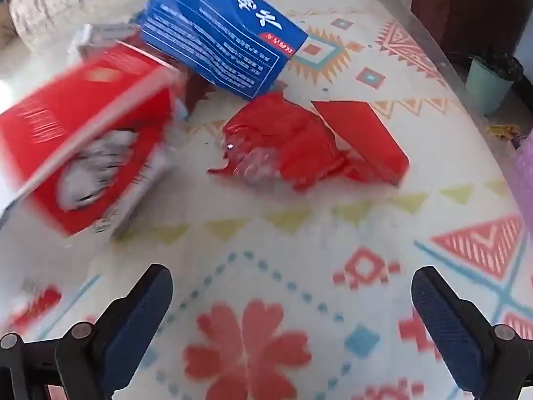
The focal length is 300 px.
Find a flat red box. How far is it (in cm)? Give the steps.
Location: (365, 138)
Opposite edges: (335, 100), (404, 174)
Apparent size = √((404 - 335)² + (174 - 100)²) = 101 px
True size ≈ 5.2 cm
Depth = focal length · true size / apparent size = 300 · 5.2 / 101 = 15.4 cm
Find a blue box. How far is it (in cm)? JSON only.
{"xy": [220, 31], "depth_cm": 15.2}
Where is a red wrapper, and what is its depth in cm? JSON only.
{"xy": [283, 146], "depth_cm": 13.8}
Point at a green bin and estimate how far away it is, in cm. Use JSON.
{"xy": [489, 80], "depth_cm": 102.0}
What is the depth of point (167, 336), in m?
0.110
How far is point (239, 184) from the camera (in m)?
0.152
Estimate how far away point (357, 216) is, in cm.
13.8
